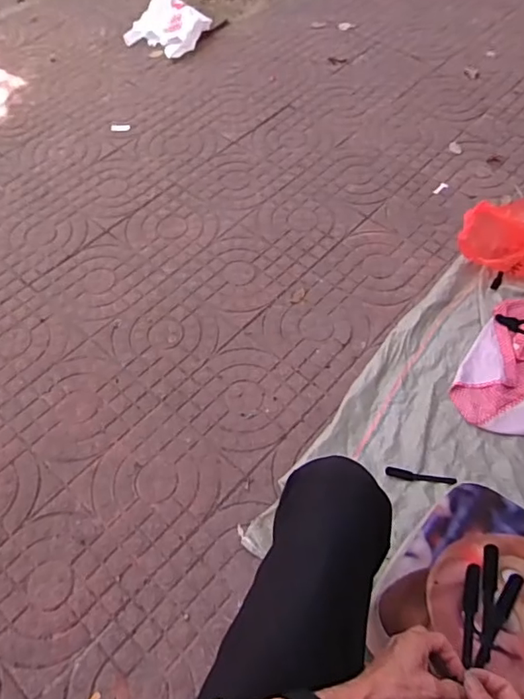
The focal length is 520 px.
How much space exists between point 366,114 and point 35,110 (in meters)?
1.090

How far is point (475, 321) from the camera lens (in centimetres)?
123.8

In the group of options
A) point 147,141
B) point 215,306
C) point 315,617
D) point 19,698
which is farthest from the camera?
point 147,141

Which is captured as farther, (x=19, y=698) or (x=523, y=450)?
(x=523, y=450)

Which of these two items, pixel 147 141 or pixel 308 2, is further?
pixel 308 2

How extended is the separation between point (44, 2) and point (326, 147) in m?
1.538

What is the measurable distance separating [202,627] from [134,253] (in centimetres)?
90.8

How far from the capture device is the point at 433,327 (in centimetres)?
122.8

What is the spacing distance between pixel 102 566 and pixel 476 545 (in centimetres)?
64.6

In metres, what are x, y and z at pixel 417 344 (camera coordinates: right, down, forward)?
(0.360, -0.011, 1.202)

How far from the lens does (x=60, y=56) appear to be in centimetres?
189.1

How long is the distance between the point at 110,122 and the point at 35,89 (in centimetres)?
37.1

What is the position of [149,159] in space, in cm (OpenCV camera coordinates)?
(-33.9, -57.3, 157.0)

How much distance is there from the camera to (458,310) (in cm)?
125.4

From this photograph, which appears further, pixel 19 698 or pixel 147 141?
pixel 147 141

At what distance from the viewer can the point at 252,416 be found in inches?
43.71

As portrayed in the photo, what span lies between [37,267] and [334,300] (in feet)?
2.526

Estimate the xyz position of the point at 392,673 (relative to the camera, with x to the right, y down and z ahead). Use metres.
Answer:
(0.125, 0.309, 0.496)

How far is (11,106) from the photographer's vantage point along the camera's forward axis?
175.4 centimetres

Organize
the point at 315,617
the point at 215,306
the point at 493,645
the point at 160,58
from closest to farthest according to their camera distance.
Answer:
the point at 315,617 → the point at 493,645 → the point at 215,306 → the point at 160,58

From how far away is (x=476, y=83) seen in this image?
180.4 cm

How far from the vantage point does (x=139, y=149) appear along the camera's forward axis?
1.602 meters

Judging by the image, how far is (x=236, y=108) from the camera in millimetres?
1690
